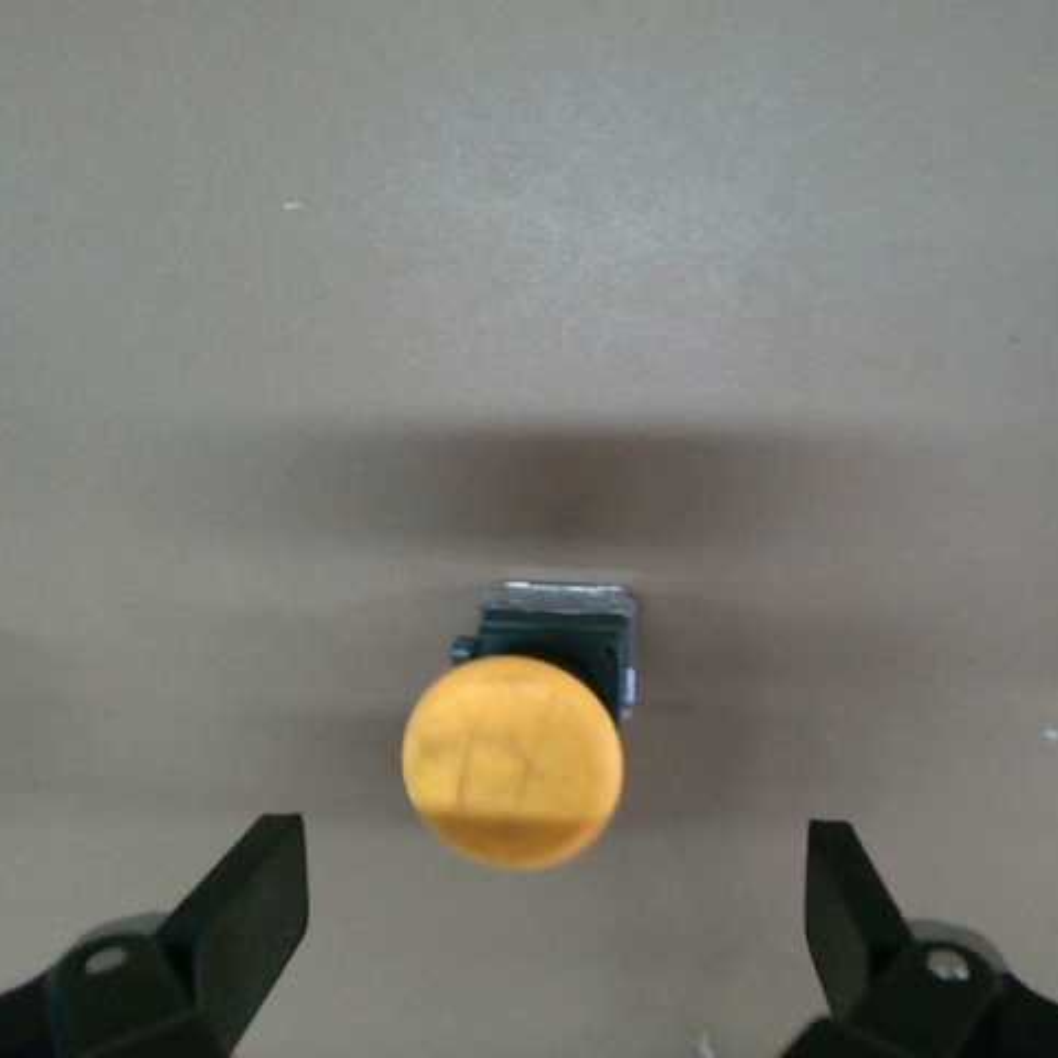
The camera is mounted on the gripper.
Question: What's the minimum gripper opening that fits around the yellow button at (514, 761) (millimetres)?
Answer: About 38 mm, judging by the image.

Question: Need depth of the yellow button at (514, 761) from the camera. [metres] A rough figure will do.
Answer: That's 0.15 m.

